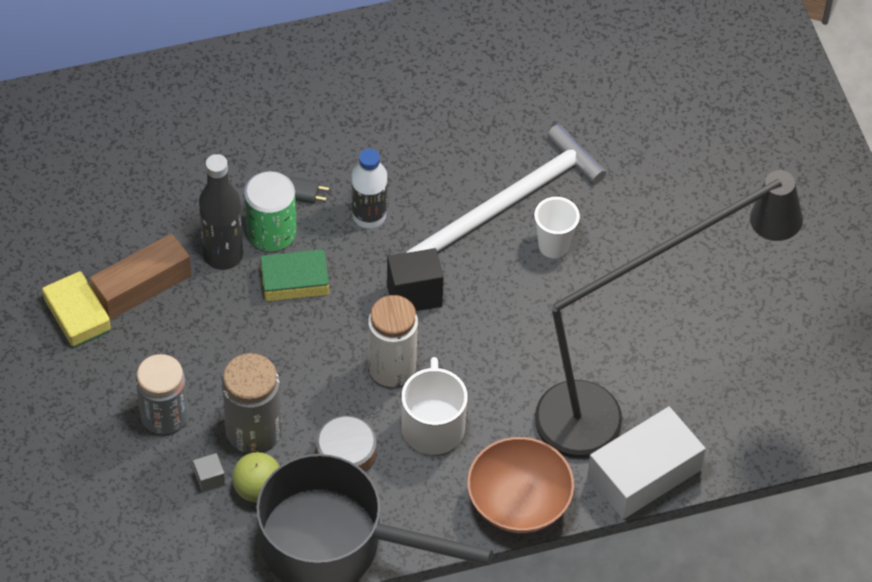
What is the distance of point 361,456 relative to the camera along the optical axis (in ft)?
12.756

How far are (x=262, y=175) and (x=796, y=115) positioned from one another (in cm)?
85.5

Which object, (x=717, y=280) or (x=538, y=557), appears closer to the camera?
(x=717, y=280)

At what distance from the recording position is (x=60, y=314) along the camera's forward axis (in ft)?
13.151

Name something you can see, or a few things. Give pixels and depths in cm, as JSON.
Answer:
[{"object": "hammer", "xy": [520, 189], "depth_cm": 416.4}, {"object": "jar", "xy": [162, 394], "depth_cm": 384.8}]

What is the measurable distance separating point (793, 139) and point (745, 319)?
0.347m

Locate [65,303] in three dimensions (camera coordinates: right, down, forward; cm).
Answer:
(-54.3, 1.8, 401.9)

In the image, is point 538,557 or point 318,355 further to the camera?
point 538,557

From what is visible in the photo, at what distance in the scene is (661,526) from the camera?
16.096 ft

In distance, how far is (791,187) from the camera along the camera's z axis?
3679mm

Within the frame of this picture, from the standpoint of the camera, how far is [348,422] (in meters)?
3.919

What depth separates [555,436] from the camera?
12.905ft

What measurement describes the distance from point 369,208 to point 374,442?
1.290 feet

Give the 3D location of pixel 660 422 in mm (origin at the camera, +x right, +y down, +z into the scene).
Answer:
(320, 187, 3898)

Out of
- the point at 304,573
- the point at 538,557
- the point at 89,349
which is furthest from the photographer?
the point at 538,557

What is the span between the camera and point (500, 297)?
4.084 meters

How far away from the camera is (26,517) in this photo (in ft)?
12.669

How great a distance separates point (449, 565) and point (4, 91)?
1073mm
